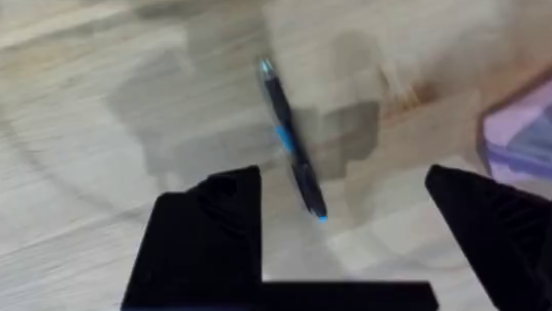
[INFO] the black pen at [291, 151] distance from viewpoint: 30.8 cm.
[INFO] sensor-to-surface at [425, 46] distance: 31.3 cm.
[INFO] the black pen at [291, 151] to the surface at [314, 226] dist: 7.6 cm.
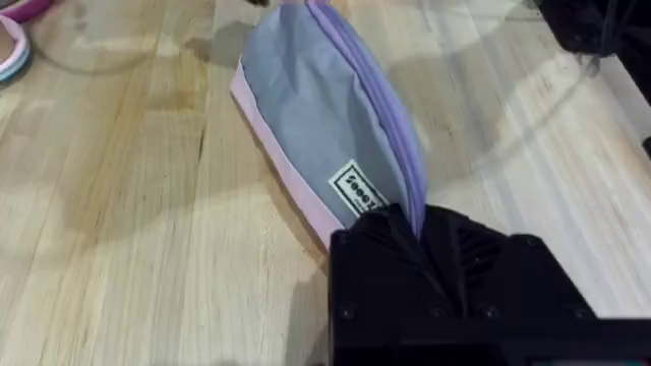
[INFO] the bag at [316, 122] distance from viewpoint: 20.9 cm.
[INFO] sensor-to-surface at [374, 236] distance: 16.8 cm.
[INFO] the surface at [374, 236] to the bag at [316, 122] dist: 7.7 cm.
